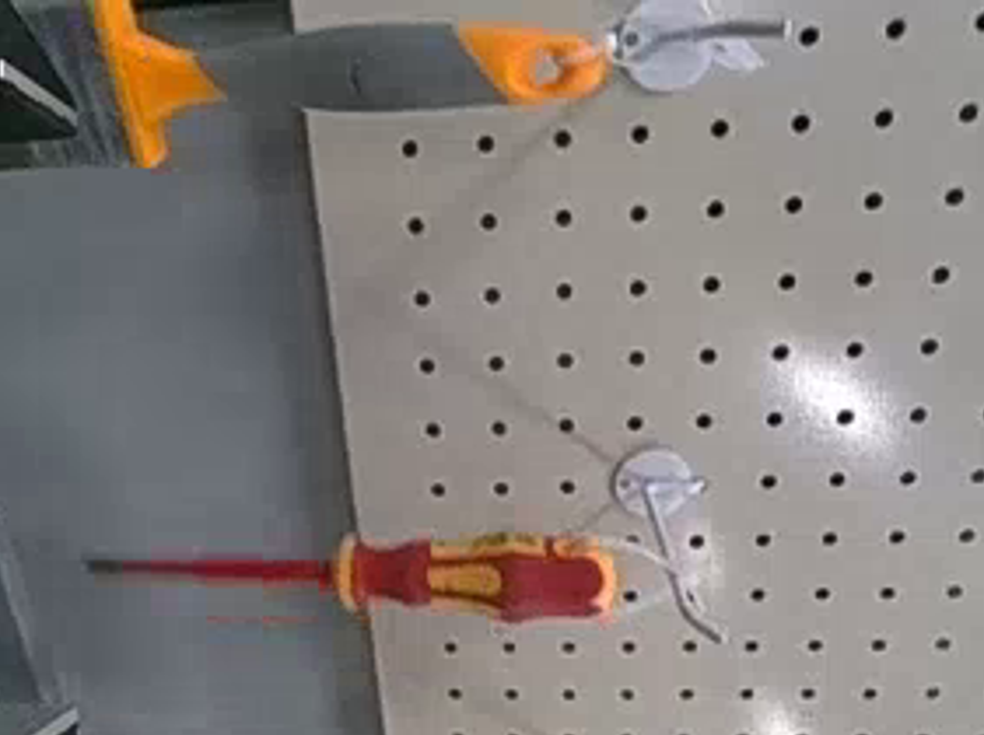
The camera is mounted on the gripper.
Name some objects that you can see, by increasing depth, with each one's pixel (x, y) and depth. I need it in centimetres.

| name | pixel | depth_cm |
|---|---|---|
| red yellow screwdriver | [502, 575] | 26.0 |
| metal pegboard hook | [653, 484] | 32.8 |

